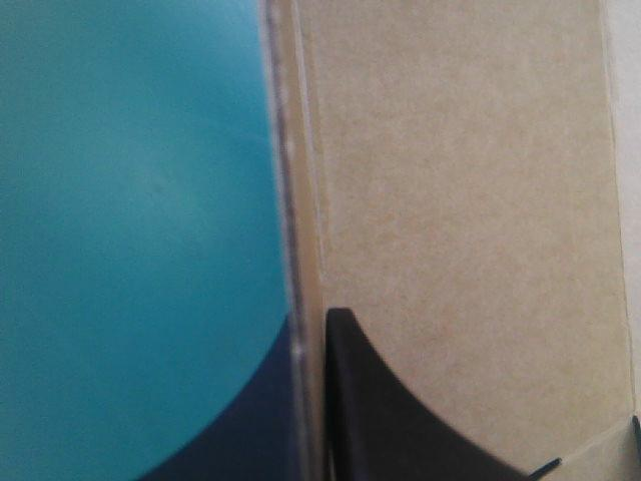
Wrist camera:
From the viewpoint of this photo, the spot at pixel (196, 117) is 330 mm away.
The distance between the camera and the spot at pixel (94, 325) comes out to 364 mm.
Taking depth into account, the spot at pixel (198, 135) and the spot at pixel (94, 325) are 161 mm apart.
